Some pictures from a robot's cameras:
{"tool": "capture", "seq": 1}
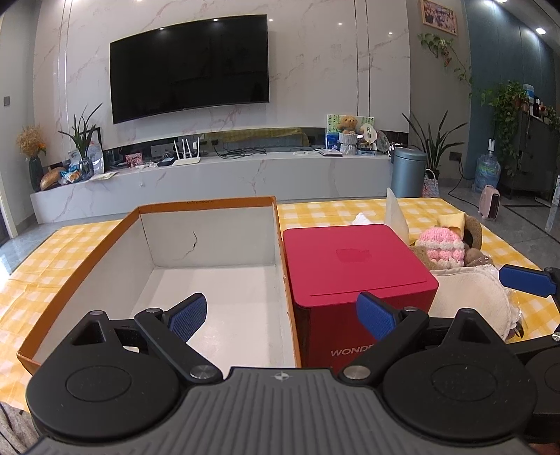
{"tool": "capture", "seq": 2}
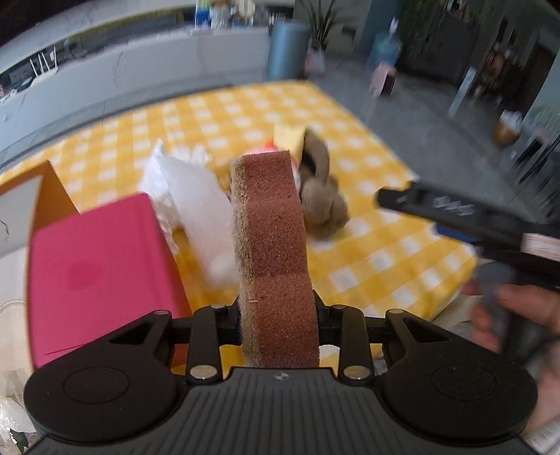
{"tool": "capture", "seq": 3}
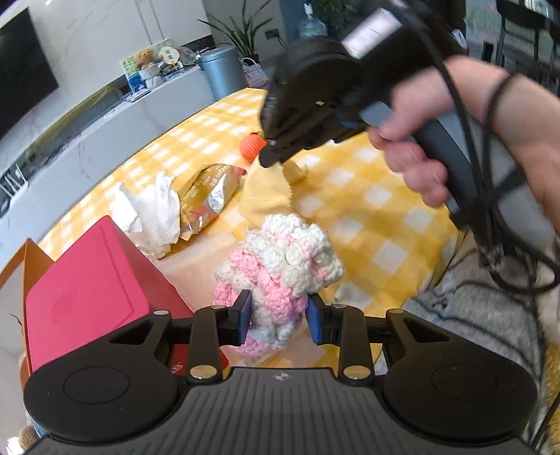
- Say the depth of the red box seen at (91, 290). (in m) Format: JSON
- {"value_m": 0.12}
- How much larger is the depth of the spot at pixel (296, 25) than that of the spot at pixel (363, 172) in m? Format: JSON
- {"value_m": 1.68}
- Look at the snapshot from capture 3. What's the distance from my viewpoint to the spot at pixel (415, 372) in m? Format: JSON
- {"value_m": 0.06}
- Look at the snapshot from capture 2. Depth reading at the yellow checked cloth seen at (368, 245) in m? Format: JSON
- {"value_m": 0.33}
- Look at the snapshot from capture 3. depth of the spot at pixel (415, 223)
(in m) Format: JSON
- {"value_m": 0.26}
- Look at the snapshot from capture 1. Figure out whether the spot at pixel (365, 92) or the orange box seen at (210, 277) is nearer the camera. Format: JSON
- {"value": "orange box seen at (210, 277)"}
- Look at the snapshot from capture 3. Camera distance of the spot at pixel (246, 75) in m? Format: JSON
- {"value_m": 1.59}
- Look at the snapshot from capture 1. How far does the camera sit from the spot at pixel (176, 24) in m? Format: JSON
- {"value_m": 1.30}
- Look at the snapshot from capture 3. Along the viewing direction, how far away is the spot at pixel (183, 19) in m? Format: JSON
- {"value_m": 1.32}
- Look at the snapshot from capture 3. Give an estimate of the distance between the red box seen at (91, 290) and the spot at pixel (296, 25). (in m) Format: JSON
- {"value_m": 2.84}
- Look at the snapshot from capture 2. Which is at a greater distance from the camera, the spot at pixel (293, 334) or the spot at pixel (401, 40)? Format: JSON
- {"value": "spot at pixel (401, 40)"}
